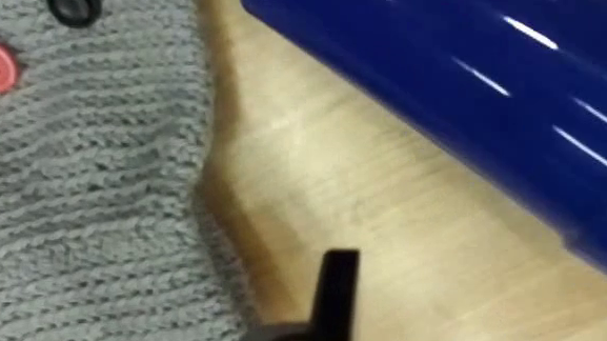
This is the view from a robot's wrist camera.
Q: Tell which is farther away: the dark blue cup located at 512,39 or the grey knitted animal located at 40,177.
A: Farther: the grey knitted animal
Q: Tell which is farther away: the spot at pixel 440,33 or the spot at pixel 231,159.
A: Farther: the spot at pixel 231,159
Q: Tell which is farther away: the spot at pixel 309,333 or the spot at pixel 183,29.
A: Farther: the spot at pixel 183,29
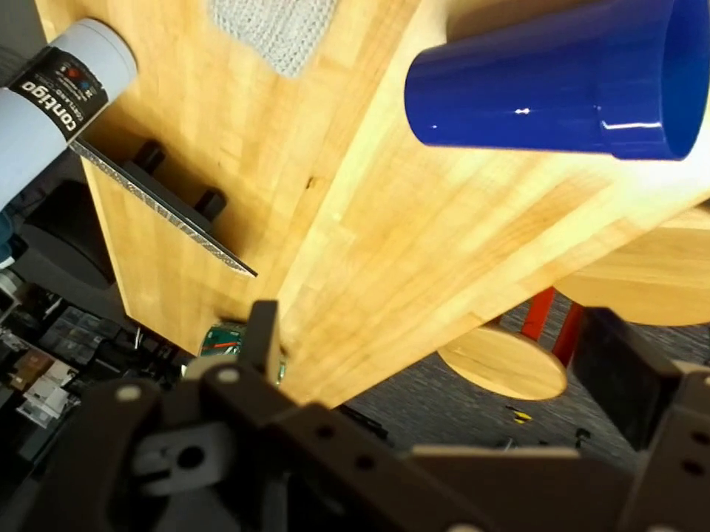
Q: Tell which is farther away: the spot at pixel 472,425 or the spot at pixel 683,83.
A: Farther: the spot at pixel 472,425
Q: Tell which is farther away: the plush toy located at 281,29 or the cup located at 537,89.
A: Farther: the plush toy
Q: Tell which is farther away: the spot at pixel 146,65 or the spot at pixel 26,307.
A: Farther: the spot at pixel 26,307
